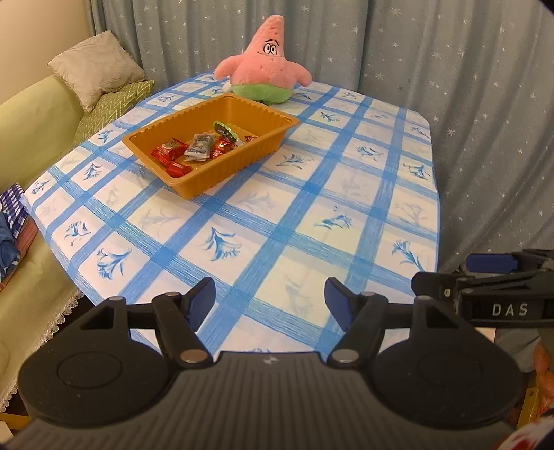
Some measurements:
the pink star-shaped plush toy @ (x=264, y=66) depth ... 54 cm.
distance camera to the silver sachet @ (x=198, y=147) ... 46 cm.
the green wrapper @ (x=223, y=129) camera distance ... 49 cm.
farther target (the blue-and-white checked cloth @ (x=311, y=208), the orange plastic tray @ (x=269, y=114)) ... The orange plastic tray.
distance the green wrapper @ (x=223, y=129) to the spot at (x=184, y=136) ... 9 cm.
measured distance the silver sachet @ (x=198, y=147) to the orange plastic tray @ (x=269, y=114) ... 16 cm.
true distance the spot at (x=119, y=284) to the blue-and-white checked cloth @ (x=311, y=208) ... 30 cm.
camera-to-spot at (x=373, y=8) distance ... 57 cm.
